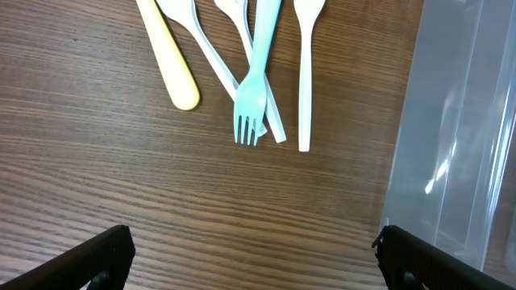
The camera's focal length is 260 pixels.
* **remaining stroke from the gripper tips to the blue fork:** 13.5 centimetres
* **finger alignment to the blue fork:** left 0.4 centimetres; up 1.9 centimetres
